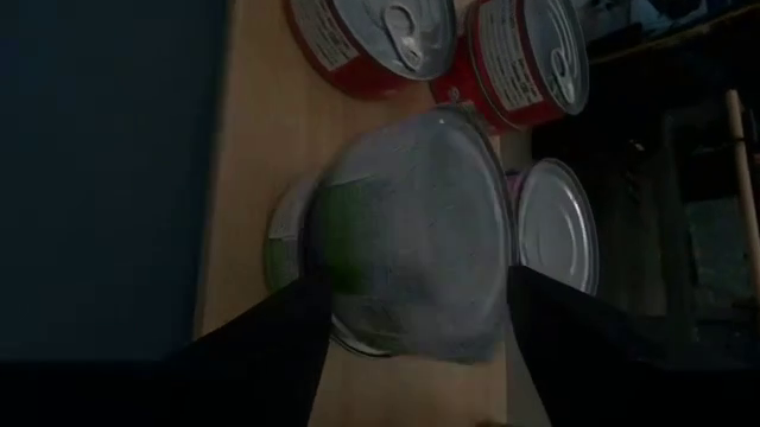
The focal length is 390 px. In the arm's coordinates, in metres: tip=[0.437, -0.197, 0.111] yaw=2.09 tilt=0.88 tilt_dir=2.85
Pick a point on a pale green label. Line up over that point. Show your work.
Pale green label: pixel (347, 237)
Where the gripper would land: (419, 281)
Offset right in the image ≈ -0.015 m
Offset up in the image ≈ 0.012 m
Image right, in the arm's axes = (cos(yaw), sin(yaw)) = (cos(2.09), sin(2.09)) = (-0.496, 0.868)
Image up, in the arm's axes = (-sin(yaw), cos(yaw)) = (-0.868, -0.496)
Move = offset right × image right + offset up × image up = -0.015 × (-0.496, 0.868) + 0.012 × (-0.868, -0.496) = (-0.003, -0.019) m
New position = tip + move = (0.437, -0.197) + (-0.003, -0.019) = (0.434, -0.216) m
Distance to move = √((-0.003)² + (-0.019)²) = 0.019 m
Lined up already (within 0.02 m)? 0.019 < 0.02, so yes
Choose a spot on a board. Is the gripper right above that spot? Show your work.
Board: pixel (244, 178)
Where the gripper would land: (419, 281)
Offset right in the image ≈ -0.025 m
Offset up in the image ≈ 0.042 m
Image right, in the arm's axes = (cos(yaw), sin(yaw)) = (cos(2.09), sin(2.09)) = (-0.496, 0.868)
Image up, in the arm's axes = (-sin(yaw), cos(yaw)) = (-0.868, -0.496)
Move = offset right × image right + offset up × image up = -0.025 × (-0.496, 0.868) + 0.042 × (-0.868, -0.496) = (-0.024, -0.043) m
New position = tip + move = (0.437, -0.197) + (-0.024, -0.043) = (0.413, -0.240) m
Distance to move = √((-0.024)² + (-0.043)²) = 0.049 m
Lined up (within 0.02 m)? 0.049 ≥ 0.02, so no
